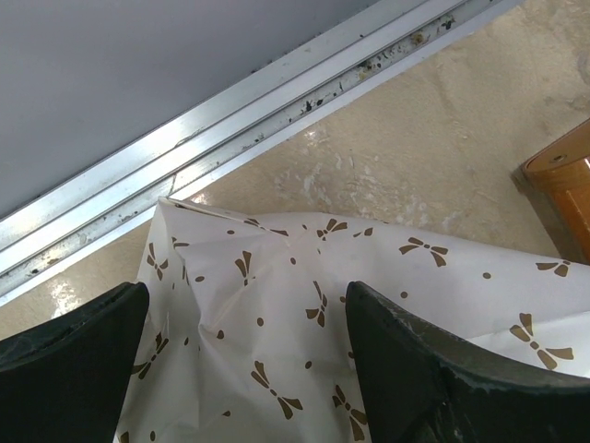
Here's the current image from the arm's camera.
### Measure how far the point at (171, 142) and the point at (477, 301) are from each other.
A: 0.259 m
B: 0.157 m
B

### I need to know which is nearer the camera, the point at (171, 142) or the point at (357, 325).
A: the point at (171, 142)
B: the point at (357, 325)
B

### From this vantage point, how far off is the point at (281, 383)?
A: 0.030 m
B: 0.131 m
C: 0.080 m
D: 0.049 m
B

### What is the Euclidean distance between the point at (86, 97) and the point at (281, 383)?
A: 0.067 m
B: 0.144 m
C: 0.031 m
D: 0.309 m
B

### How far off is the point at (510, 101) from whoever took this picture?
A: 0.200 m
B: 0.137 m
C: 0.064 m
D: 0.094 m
A

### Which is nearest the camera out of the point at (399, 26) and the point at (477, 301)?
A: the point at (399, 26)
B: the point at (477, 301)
B

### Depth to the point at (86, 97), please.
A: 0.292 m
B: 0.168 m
B

